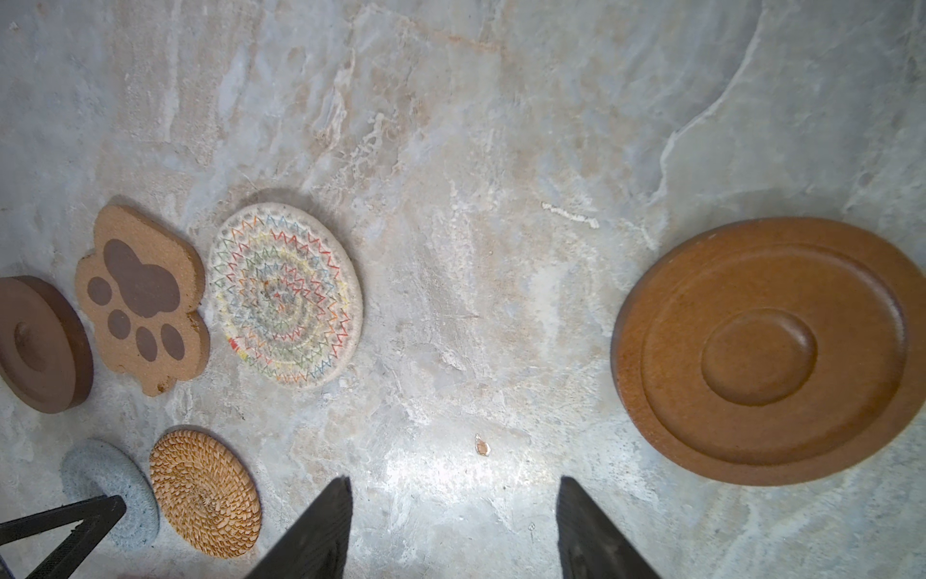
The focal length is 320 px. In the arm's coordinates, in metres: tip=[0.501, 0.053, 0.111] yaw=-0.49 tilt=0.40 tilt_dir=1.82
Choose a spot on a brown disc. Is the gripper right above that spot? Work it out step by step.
Brown disc: at (769, 342)
Going straight down, the gripper lands at: (487, 379)
Offset right in the image ≈ 0.122 m
Offset up in the image ≈ 0.029 m
Image right, in the arm's axes = (cos(yaw), sin(yaw)) = (cos(-0.49), sin(-0.49)) = (0.882, -0.471)
Image up, in the arm's axes = (-sin(yaw), cos(yaw)) = (0.471, 0.882)
Move = offset right · image right + offset up · image up = 0.122 · (0.882, -0.471) + 0.029 · (0.471, 0.882) = (0.121, -0.032) m
Goal = tip + move = (0.501, 0.053) + (0.121, -0.032) = (0.622, 0.021) m
Length of the move = √(0.121² + (-0.032)²) = 0.125 m
Lined up (within 0.02 m)? 0.125 ≥ 0.02, so no
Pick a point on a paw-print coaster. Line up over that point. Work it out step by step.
Paw-print coaster: at (140, 282)
Going straight down, the gripper lands at: (487, 379)
Offset right in the image ≈ -0.239 m
Offset up in the image ≈ 0.046 m
Image right, in the arm's axes = (cos(yaw), sin(yaw)) = (cos(-0.49), sin(-0.49)) = (0.882, -0.471)
Image up, in the arm's axes = (-sin(yaw), cos(yaw)) = (0.471, 0.882)
Move = offset right · image right + offset up · image up = -0.239 · (0.882, -0.471) + 0.046 · (0.471, 0.882) = (-0.189, 0.153) m
Goal = tip + move = (0.501, 0.053) + (-0.189, 0.153) = (0.312, 0.206) m
Length of the move = √((-0.189)² + 0.153²) = 0.243 m
Lined up already (within 0.02 m)? 0.243 ≥ 0.02, so no
